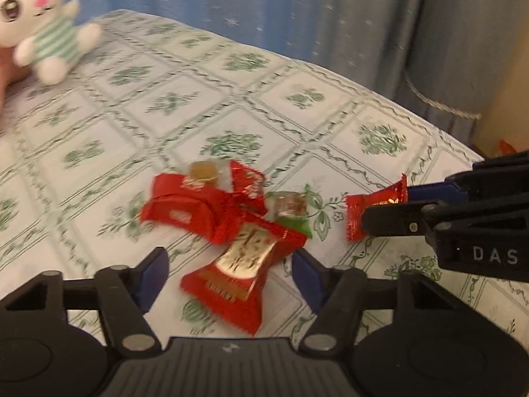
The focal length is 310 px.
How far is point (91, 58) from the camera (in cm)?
38.7
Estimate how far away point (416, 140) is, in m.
0.26
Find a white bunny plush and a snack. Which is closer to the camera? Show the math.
White bunny plush: pixel (26, 14), depth ≈ 27.4 cm
Snack: pixel (229, 285), depth ≈ 16.0 cm
Depths: 16.0 < 27.4
Closer to the camera: snack
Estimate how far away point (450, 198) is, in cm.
15.0
